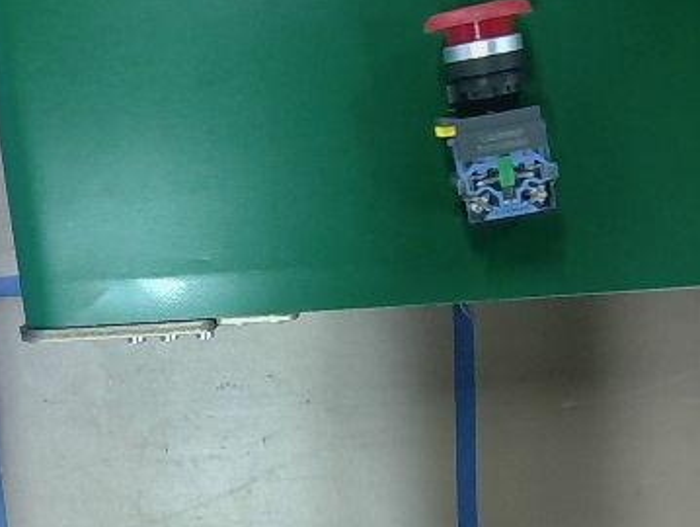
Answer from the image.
The camera sees the spot at pixel column 209, row 57 at a depth of 359 mm.
The direct distance between the spot at pixel column 387, row 112 and the spot at pixel column 291, row 237 works out to 62 mm.
The Euclidean distance from the spot at pixel column 486, row 332 to the spot at pixel column 209, row 57 measures 185 mm.
Comparing the spot at pixel column 387, row 112 with the spot at pixel column 486, row 332, the object at greater depth is the spot at pixel column 486, row 332.
